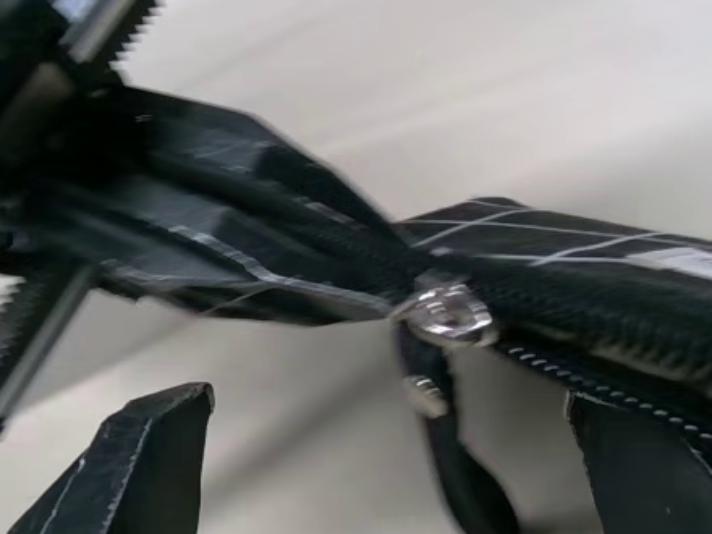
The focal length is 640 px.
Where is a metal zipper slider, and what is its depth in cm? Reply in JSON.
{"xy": [452, 314], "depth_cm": 8.9}
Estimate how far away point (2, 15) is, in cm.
10.1
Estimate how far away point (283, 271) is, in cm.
9.2
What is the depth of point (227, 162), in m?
0.102
